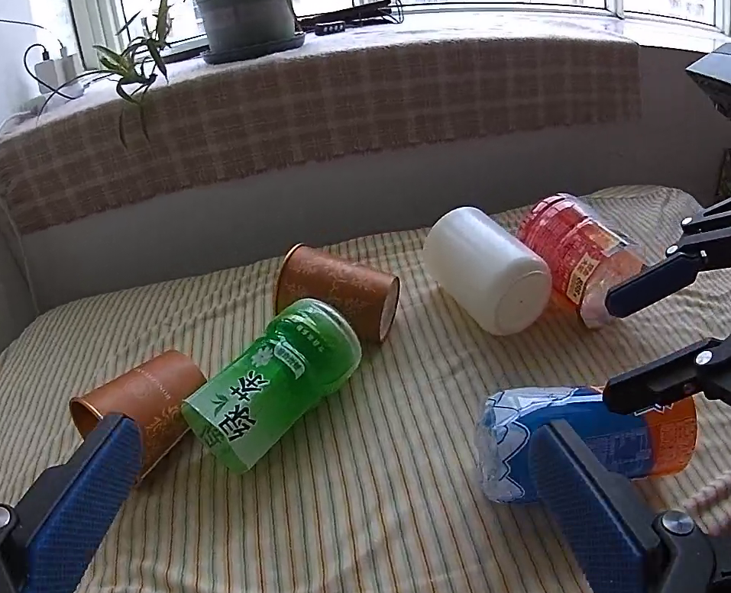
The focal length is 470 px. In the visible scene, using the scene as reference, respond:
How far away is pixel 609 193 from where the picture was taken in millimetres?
534

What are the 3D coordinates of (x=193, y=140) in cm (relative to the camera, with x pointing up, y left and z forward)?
(18.2, 19.7, 50.0)

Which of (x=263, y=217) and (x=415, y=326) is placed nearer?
(x=415, y=326)

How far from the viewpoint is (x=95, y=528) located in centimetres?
7.7

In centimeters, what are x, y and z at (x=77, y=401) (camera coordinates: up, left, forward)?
(-6.7, 17.8, 24.9)

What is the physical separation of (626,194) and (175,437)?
0.566 m

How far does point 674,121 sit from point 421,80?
0.476 m

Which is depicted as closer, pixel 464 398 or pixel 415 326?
pixel 464 398

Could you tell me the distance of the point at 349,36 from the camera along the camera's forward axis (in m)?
0.624

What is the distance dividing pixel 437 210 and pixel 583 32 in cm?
37.7

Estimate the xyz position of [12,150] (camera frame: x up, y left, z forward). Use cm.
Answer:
(17.8, 42.6, 43.6)

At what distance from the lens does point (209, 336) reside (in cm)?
39.8

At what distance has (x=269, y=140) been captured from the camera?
20.59 inches

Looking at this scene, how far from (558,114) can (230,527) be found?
0.624 metres

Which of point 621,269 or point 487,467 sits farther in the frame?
point 621,269

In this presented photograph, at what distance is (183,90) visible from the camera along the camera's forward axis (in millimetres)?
467

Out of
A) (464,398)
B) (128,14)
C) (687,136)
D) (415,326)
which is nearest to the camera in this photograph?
(464,398)

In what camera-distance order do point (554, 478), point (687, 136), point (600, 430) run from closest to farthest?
point (554, 478)
point (600, 430)
point (687, 136)

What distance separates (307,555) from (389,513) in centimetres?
5.3

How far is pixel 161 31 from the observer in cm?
41.5

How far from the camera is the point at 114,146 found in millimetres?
476

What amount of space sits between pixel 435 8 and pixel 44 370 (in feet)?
4.188

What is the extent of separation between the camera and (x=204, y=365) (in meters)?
0.368
